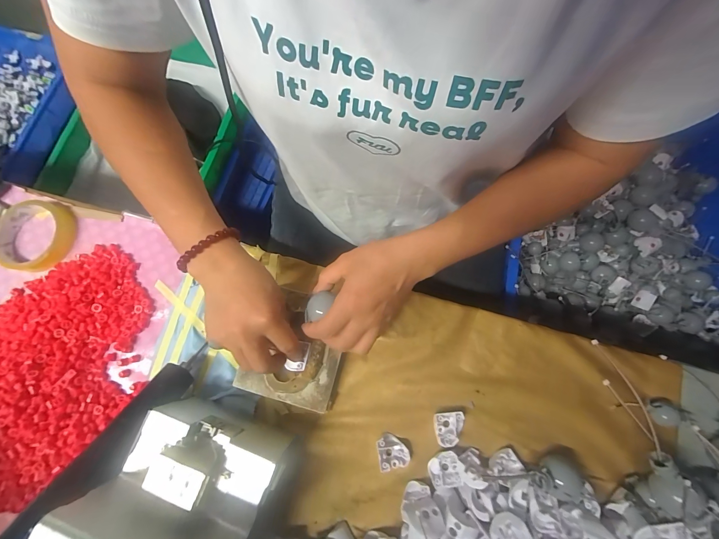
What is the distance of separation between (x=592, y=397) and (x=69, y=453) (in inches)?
22.33

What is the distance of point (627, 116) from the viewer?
21.1 cm

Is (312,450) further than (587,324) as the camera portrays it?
No

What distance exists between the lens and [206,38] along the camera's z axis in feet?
0.715

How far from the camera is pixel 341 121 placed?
0.211 m

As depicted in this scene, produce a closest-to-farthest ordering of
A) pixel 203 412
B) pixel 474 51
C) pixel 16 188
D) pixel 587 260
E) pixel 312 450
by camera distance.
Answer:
pixel 474 51 → pixel 203 412 → pixel 312 450 → pixel 16 188 → pixel 587 260

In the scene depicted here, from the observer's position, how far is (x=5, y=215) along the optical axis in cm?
39.4

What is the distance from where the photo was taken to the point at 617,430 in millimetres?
333

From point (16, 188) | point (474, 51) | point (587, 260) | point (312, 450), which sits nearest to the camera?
point (474, 51)

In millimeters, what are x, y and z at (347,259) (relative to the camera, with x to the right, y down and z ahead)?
(-11, -9, 289)

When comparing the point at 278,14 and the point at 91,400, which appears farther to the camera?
the point at 91,400

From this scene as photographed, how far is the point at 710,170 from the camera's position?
0.605 metres

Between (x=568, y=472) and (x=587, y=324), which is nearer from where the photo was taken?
(x=568, y=472)

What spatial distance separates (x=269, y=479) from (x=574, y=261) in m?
0.553

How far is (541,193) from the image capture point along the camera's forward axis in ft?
0.857

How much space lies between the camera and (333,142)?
24.0 cm

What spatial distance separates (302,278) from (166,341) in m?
0.176

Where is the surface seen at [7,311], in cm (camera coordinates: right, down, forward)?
(-43.0, 5.1, 37.2)

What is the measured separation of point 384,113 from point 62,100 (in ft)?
3.728

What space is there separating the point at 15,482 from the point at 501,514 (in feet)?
1.636

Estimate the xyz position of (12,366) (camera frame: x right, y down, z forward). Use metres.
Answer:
(-0.384, 0.108, 0.337)

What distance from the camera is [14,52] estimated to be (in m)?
0.961

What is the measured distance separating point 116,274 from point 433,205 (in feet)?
1.289
